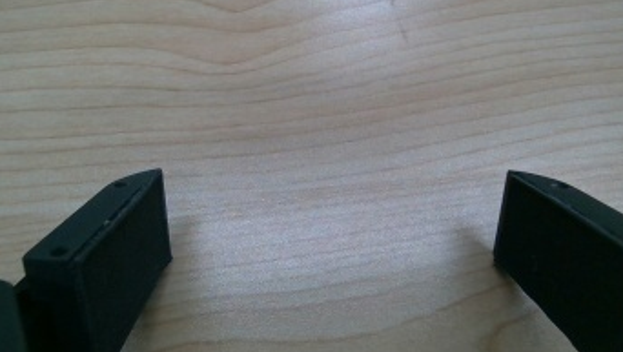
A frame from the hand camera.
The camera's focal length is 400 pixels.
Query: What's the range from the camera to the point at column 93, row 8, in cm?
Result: 13.7
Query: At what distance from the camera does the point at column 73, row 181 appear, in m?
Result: 0.108
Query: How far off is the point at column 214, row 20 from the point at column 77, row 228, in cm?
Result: 9.6
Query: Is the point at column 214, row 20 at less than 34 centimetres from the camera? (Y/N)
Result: Y
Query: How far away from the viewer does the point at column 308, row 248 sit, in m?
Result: 0.103
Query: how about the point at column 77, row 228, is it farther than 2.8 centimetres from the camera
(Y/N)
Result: Y
